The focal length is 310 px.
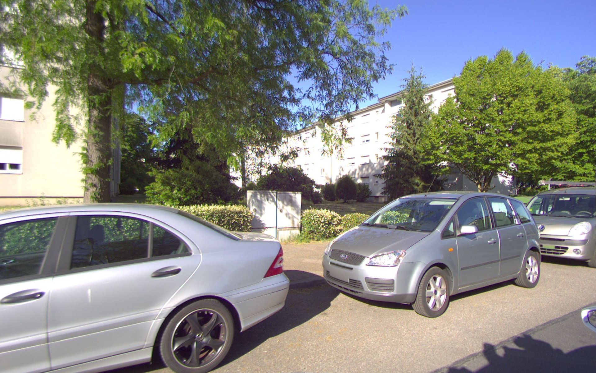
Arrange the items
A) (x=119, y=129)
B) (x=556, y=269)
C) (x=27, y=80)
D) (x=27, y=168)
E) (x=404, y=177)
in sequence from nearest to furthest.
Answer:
(x=27, y=80)
(x=556, y=269)
(x=119, y=129)
(x=27, y=168)
(x=404, y=177)

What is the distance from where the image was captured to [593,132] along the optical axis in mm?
21237

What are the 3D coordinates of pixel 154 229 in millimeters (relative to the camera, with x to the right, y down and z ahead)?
(-1251, 337, 2627)

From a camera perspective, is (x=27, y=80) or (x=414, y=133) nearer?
(x=27, y=80)

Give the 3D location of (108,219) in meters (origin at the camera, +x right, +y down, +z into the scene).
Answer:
(-1.58, 0.24, 2.52)

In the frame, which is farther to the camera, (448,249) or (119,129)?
(119,129)

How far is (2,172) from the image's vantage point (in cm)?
1634

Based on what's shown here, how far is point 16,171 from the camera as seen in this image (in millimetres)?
16627

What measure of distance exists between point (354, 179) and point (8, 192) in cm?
3465

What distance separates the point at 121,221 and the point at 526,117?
21.3 metres

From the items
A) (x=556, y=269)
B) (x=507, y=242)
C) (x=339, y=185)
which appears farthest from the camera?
(x=339, y=185)

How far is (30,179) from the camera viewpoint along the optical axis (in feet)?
55.6

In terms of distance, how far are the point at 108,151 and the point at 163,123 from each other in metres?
5.38

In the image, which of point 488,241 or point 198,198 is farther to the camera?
point 198,198

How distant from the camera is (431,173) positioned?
2718 centimetres

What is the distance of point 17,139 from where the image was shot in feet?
54.6

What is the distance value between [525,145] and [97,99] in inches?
804

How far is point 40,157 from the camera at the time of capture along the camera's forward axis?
1715 cm

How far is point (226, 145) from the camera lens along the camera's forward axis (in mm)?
7810

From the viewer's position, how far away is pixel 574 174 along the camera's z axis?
22.8 meters

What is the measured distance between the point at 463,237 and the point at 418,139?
23.7 metres

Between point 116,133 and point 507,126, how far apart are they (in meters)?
21.4

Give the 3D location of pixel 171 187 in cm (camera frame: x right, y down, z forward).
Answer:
(-670, -8, 1586)
